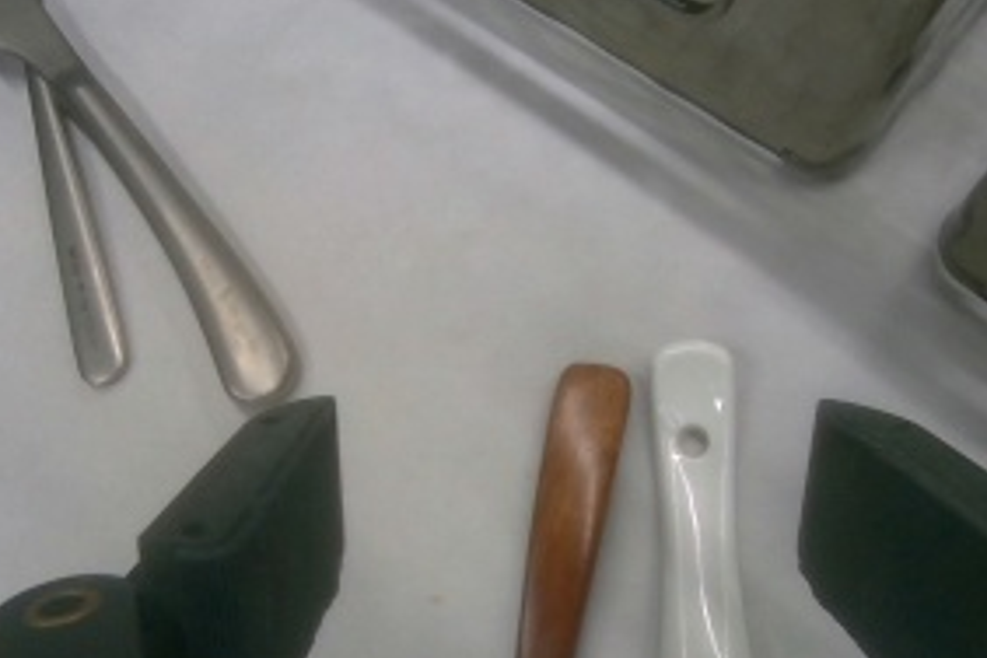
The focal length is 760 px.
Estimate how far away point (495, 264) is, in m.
0.18
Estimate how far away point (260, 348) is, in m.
0.18
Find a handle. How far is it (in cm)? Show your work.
Location: (589, 411)
Endpoints: (525, 584), (587, 597)
Size in pixels = √((587 − 525)² + (597 − 584)²) = 63 px
Real size ≈ 1.3 cm
Depth = focal length × real size ÷ size in pixels = 760 × 1.3 ÷ 63 = 15.7 cm
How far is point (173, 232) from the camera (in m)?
0.20
